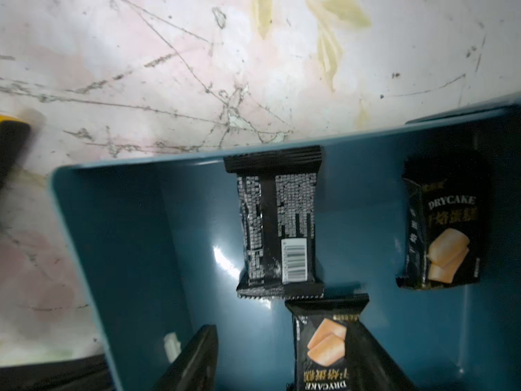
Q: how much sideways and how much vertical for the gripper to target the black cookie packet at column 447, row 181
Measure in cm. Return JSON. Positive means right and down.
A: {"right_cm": 9.5, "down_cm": -4.0}
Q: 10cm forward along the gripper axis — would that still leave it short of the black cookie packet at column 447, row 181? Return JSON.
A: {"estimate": false}
